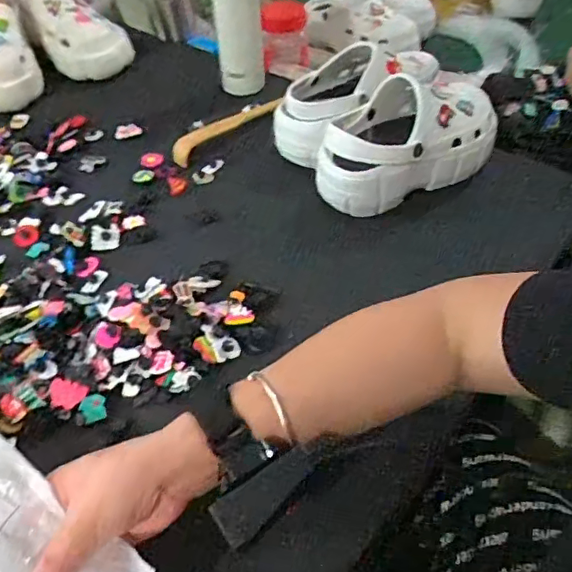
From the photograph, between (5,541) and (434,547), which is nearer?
(5,541)

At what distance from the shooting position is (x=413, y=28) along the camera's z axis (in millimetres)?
1157

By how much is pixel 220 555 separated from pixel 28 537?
0.269 meters

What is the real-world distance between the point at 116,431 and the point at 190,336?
10.4 centimetres

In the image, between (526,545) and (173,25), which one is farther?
(173,25)

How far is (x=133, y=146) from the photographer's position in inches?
30.29

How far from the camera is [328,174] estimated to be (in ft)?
2.038

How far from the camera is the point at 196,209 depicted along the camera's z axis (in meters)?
0.685

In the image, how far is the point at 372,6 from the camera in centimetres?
109.3

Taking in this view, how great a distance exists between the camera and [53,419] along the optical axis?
47.5cm

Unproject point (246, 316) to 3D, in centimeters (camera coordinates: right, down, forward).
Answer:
(-3.8, 2.9, 53.5)

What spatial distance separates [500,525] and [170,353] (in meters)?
0.385

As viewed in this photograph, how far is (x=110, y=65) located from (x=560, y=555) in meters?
0.919

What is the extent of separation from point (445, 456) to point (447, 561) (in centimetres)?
11.4

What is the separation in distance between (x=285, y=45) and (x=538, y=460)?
0.822 m

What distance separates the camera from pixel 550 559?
1.806ft

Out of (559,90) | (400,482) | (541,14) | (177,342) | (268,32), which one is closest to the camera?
(177,342)

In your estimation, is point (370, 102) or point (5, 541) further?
point (370, 102)

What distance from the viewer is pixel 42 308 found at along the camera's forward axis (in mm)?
544

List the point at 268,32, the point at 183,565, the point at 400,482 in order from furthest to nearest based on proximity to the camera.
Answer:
the point at 268,32 > the point at 400,482 > the point at 183,565

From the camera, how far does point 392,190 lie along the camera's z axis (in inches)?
24.85

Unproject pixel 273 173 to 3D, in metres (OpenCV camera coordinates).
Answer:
(-0.016, -0.141, 0.702)

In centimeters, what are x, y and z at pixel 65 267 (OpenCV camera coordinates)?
(-23.5, -2.0, 59.7)
